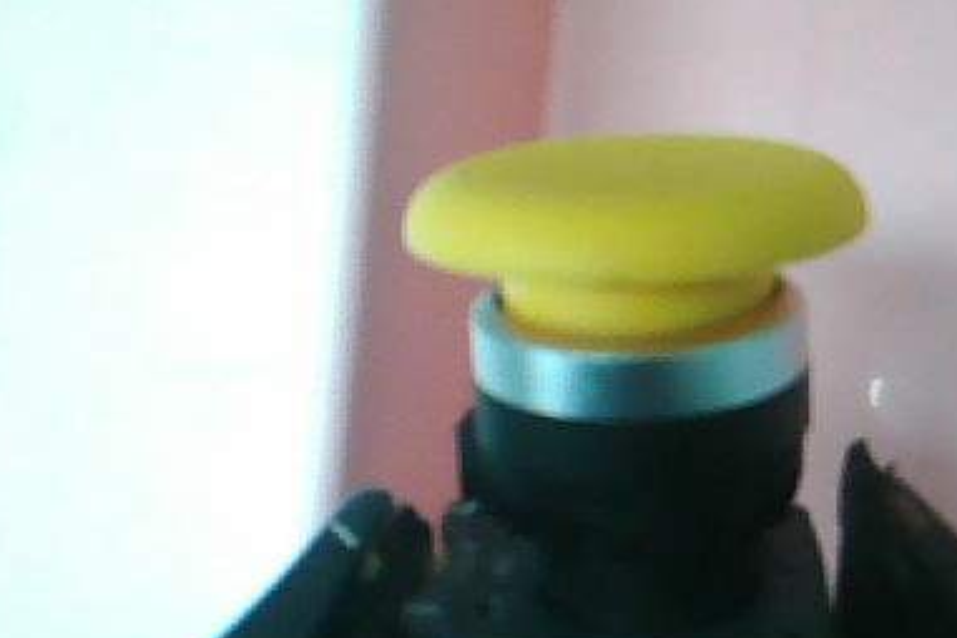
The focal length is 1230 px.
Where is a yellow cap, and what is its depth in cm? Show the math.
Location: (616, 239)
Endpoints: (405, 239), (850, 239)
Span in pixels = 850 - 405 = 445 px
Real span ≈ 3.5 cm
Distance from the camera = focal length × real span / span in pixels = 1230 × 3.5 / 445 = 9.7 cm
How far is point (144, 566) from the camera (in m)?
0.294
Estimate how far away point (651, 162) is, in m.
0.100
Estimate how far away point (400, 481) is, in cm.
19.5
